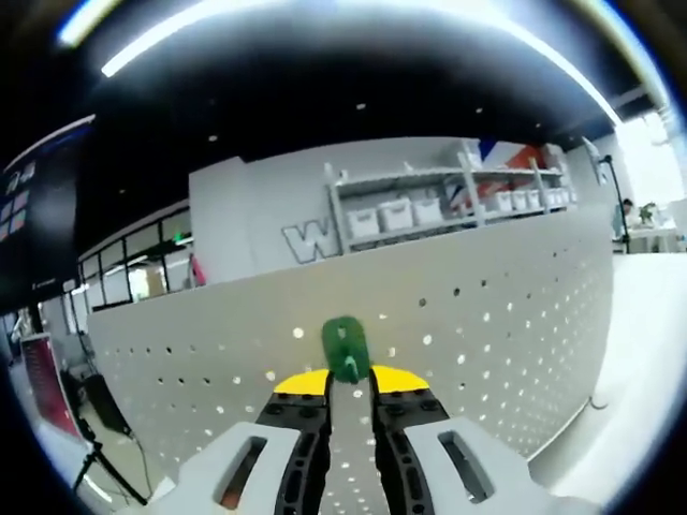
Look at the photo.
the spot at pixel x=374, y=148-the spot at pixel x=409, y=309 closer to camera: The spot at pixel x=409, y=309.
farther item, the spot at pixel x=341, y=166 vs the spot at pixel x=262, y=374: The spot at pixel x=341, y=166.
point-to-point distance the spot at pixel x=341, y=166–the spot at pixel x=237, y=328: 280 cm.
